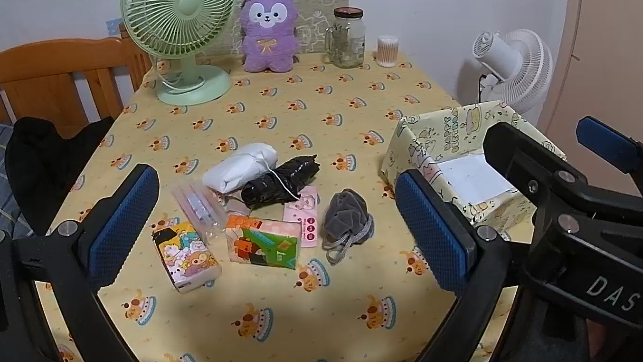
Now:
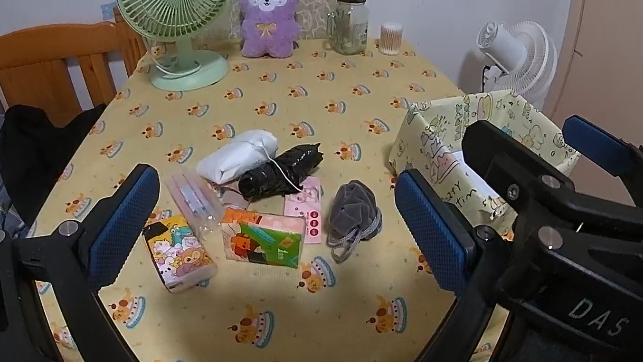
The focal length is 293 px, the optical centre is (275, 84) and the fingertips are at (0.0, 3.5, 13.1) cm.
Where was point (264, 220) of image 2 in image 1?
[264, 225]
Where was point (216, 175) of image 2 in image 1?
[220, 185]
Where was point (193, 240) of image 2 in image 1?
[200, 244]
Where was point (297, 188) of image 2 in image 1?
[295, 196]
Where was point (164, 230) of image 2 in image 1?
[173, 236]
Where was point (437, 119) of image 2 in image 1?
[426, 131]
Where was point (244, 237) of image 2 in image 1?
[246, 241]
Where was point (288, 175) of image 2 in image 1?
[286, 185]
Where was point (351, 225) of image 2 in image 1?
[343, 230]
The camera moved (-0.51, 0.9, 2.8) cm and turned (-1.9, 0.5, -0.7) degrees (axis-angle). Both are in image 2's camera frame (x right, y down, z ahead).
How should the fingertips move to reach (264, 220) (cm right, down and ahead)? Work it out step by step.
In image 1: (264, 225)
Lens distortion: small
Corrected for the turn = (264, 225) rotated by (1.9, -0.5, 0.7) degrees = (260, 213)
Shift in y = 213 − 220 = -7 px, too small to triangulate
Depth ≈ 23.0 cm
Right of the camera ≈ -0.9 cm
Down from the camera ≈ 11.5 cm
From the fingertips = (right, down, depth) − fingertips = (-0.9, 11.5, 23.0) − (0.0, 3.5, 13.1) = (-0.9, 8.0, 9.9) cm
Between the fingers? no
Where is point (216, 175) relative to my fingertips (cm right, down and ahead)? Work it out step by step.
In image 1: (220, 185)
Lens distortion: small
Corrected for the turn = (220, 185) rotated by (1.9, -0.5, 0.7) degrees = (217, 174)
Shift in x = 217 − 216 = 1 px, too small to triangulate
Depth ≈ 30.0 cm
Right of the camera ≈ -6.3 cm
Down from the camera ≈ 9.8 cm
From the fingertips = (right, down, depth) − fingertips = (-6.3, 9.8, 30.0) − (0.0, 3.5, 13.1) = (-6.3, 6.3, 16.9) cm
Between the fingers? no
